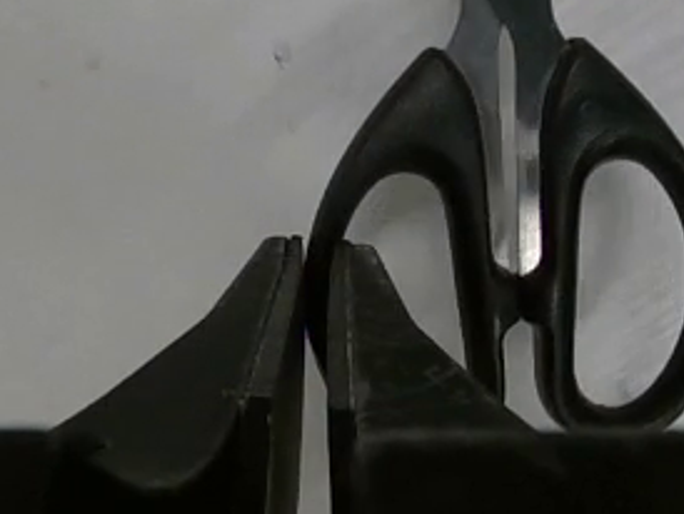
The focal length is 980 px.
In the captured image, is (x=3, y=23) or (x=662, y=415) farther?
(x=3, y=23)

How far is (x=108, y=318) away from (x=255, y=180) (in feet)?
0.125

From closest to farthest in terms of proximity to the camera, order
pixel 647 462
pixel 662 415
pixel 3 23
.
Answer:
pixel 647 462 → pixel 662 415 → pixel 3 23

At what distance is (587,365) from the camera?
0.596 ft

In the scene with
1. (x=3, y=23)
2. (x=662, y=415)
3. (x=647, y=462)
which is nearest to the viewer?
(x=647, y=462)

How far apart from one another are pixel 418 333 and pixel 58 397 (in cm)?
10.6

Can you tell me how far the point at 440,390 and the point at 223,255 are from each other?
99mm

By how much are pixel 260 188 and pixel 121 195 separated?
26 millimetres

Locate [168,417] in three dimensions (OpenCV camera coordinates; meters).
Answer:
(-0.014, 0.013, 0.083)

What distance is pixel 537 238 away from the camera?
14.0cm

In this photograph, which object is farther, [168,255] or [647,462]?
[168,255]

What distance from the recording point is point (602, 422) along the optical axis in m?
0.149

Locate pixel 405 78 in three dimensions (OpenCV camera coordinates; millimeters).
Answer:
(9, -26, 139)

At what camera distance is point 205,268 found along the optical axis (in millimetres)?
183

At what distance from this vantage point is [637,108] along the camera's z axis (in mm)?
136

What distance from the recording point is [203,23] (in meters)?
0.174

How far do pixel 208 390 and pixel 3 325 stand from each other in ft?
0.361

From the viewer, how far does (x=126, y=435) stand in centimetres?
7.8

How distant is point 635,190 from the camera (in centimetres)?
17.5

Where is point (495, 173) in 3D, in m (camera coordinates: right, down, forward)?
(0.022, -0.012, 0.140)

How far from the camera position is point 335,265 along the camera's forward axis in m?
0.130

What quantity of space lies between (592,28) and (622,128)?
0.137 ft
